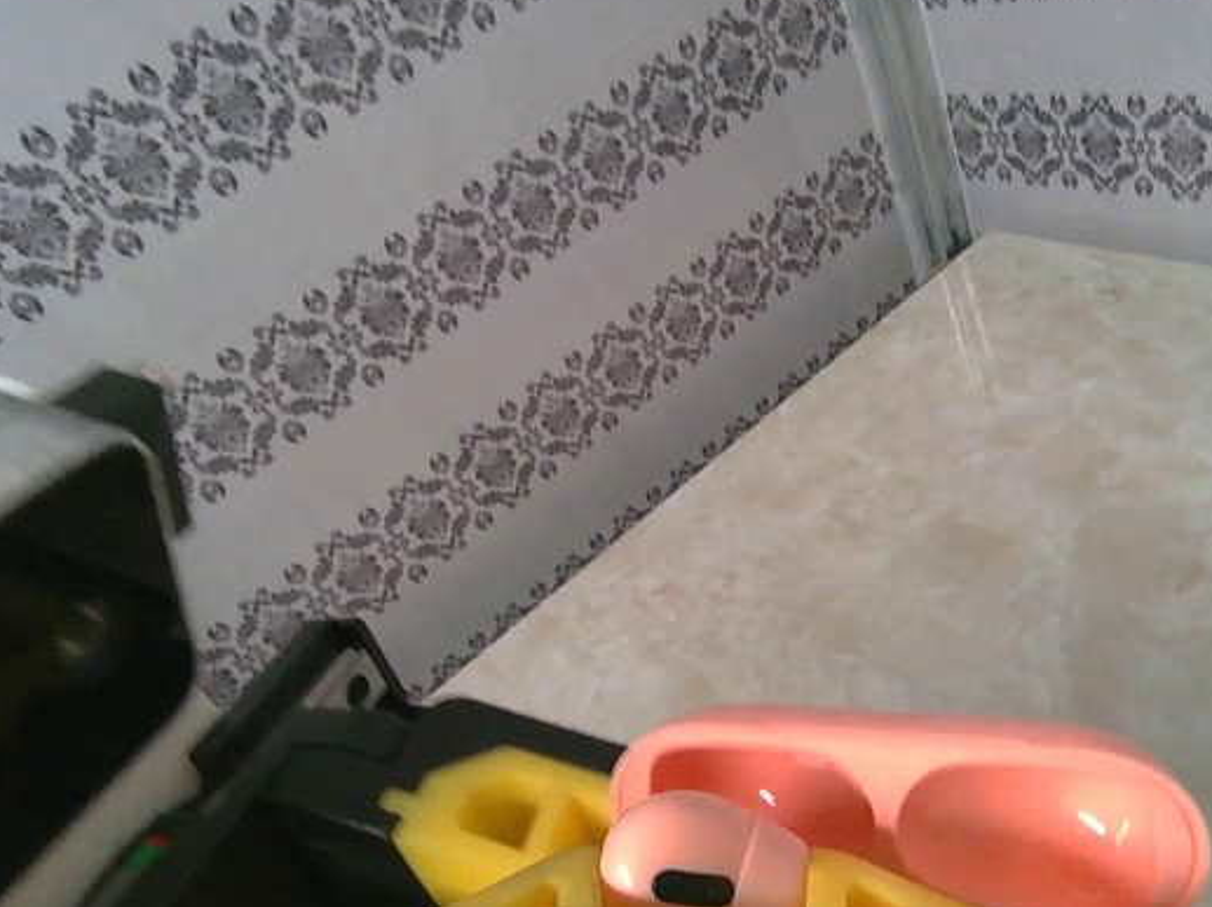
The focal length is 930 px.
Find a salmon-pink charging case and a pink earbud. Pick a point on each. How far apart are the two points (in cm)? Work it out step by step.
Salmon-pink charging case: pixel (1049, 826), depth ≈ 9.1 cm
Pink earbud: pixel (699, 875), depth ≈ 7.9 cm
Offset across the image ≈ 3.5 cm
Depth offset = 9.1 - 7.9 = 1.2 cm
Straight-line distance = √(offset across the image² + depth offset²) = √(3.5² + 1.2²) = 3.7 cm
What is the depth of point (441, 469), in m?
0.642
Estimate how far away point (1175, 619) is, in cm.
43.6
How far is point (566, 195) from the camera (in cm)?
61.5
